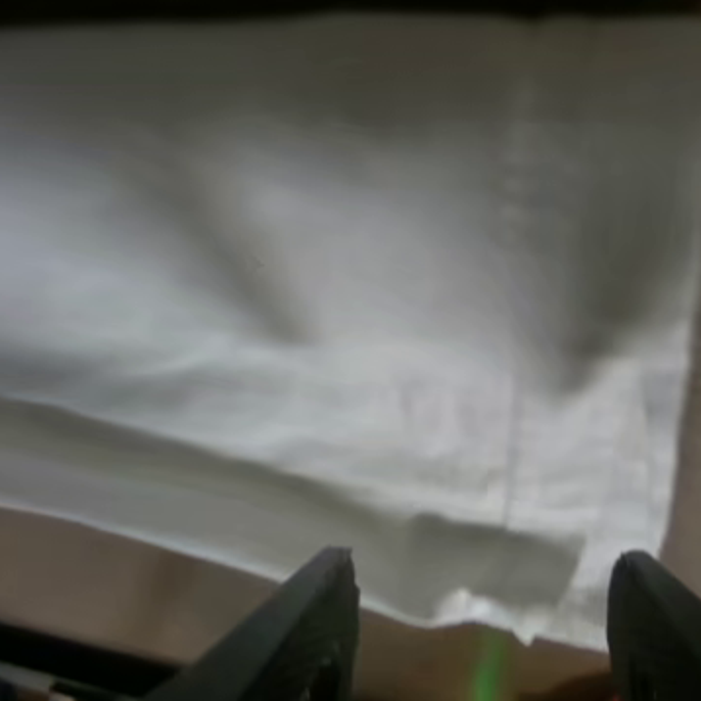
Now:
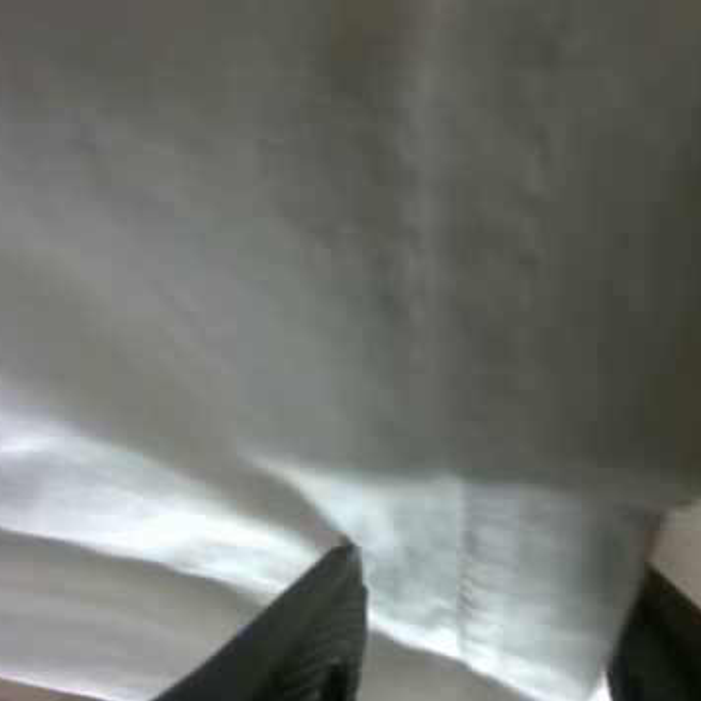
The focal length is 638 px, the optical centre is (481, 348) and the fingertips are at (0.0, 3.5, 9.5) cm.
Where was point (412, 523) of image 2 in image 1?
[472, 421]
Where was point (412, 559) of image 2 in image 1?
[469, 456]
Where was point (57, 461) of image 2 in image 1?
[209, 375]
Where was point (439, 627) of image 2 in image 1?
[486, 507]
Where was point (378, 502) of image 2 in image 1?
[449, 403]
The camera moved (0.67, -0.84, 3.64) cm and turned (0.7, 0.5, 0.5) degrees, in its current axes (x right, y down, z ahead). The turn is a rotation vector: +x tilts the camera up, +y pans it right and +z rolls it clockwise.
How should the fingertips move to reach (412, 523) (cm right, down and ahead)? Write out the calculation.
Match in image 1: (472, 421)
Lens distortion: small
With the camera's turn undone = (472, 421) rotated by (-0.7, -0.5, -0.5) degrees = (467, 429)
Shift in y = 429 - 523 = -94 px
Pixels from centre = 429 - 348 = 81 px
Depth = (focal length × move down - pixels from centre × move ahead) / shift = (638 × (-0.84) - 81 × 3.64) / (-94) = (-535.92 - 294.84) / (-94) = -830.76 / (-94) = 8.8 cm
Right of the camera = (x - centre x) × depth / focal length = (412 - 481) × 8.8 / 638 = -1.0 cm
Down from the camera = (y - centre y) × depth / focal length = (523 - 348) × 8.8 / 638 = 2.4 cm
From the fingertips = (right, down, depth) - fingertips = (-1.0, 2.4, 8.8) - (0.0, 3.5, 9.5) = (-1.0, -1.1, -0.7) cm
If I closed now, would that point be between the fingertips? maybe
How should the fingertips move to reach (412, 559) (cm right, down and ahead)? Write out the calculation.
Match in image 1: (469, 456)
Lens distortion: small
With the camera's turn undone = (469, 456) rotated by (-0.7, -0.5, -0.5) degrees = (464, 464)
Shift in y = 464 - 559 = -95 px
Pixels from centre = 464 - 348 = 116 px
Depth = (focal length × move down - pixels from centre × move ahead) / shift = (638 × (-0.84) - 116 × 3.64) / (-95) = (-535.92 - 422.24) / (-95) = -958.16 / (-95) = 10.1 cm
Right of the camera = (x - centre x) × depth / focal length = (412 - 481) × 10.1 / 638 = -1.1 cm
Down from the camera = (y - centre y) × depth / focal length = (559 - 348) × 10.1 / 638 = 3.3 cm
From the fingertips = (right, down, depth) - fingertips = (-1.1, 3.3, 10.1) - (0.0, 3.5, 9.5) = (-1.1, -0.2, 0.6) cm
If I closed now, would that point be between the fingertips? maybe
